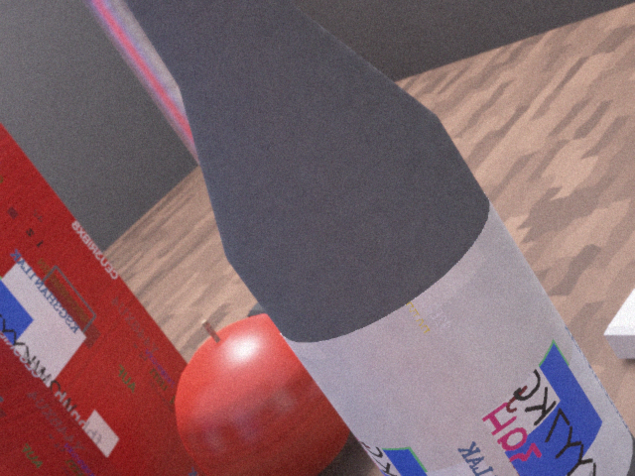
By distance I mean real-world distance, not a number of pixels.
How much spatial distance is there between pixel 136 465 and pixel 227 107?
0.816 ft

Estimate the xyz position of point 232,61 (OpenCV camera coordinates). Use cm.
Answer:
(-1.8, -3.7, 22.1)

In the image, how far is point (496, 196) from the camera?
55.1 centimetres

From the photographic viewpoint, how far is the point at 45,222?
1.444 feet

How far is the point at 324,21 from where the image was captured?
0.864m

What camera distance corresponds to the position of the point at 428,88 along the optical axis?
79.1 centimetres

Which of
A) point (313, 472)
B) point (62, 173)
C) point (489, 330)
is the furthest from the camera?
point (62, 173)

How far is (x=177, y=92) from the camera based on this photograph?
513 millimetres

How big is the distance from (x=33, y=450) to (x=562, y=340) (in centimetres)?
26.0

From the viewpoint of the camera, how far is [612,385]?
0.361m

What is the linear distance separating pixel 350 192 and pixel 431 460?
69 mm

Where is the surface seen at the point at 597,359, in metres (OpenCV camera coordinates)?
(0.101, 0.044, 0.379)

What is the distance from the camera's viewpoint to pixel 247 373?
1.286ft

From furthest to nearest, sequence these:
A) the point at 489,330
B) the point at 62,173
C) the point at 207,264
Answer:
the point at 62,173, the point at 207,264, the point at 489,330

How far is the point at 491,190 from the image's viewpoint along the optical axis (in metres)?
0.561

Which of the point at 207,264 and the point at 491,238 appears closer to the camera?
the point at 491,238

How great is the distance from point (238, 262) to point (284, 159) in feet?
0.097

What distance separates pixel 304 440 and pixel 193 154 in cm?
19.0

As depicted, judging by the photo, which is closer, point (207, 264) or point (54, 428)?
point (54, 428)

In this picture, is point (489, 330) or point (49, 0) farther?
point (49, 0)

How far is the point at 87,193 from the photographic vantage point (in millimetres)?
946

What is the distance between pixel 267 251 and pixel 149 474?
0.238 metres

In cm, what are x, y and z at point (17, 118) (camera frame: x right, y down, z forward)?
(-26.1, -10.4, 91.2)
